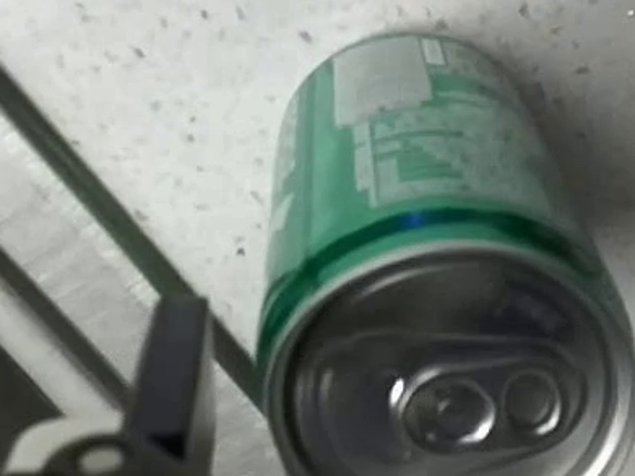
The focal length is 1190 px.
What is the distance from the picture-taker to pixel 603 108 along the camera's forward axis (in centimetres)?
26.0

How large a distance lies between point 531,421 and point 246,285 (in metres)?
0.12

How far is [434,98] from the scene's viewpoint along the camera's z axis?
20.8 centimetres

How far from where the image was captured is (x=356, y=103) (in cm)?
21.3

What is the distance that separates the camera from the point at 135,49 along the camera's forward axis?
0.840 feet

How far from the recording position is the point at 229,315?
285 mm

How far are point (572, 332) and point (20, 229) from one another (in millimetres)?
152

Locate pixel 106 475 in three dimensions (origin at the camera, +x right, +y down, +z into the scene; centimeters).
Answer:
(-2.0, 2.2, 11.2)

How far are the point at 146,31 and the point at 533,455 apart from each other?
0.425 feet

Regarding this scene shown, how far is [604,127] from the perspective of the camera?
0.26 m

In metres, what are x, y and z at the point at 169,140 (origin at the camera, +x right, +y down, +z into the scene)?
(-0.033, -0.022, 0.266)

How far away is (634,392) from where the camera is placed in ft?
0.56

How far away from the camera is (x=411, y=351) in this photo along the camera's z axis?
0.550 ft

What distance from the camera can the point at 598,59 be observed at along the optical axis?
0.26m

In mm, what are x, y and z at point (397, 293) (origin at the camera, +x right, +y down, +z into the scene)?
(11, 8, 164)
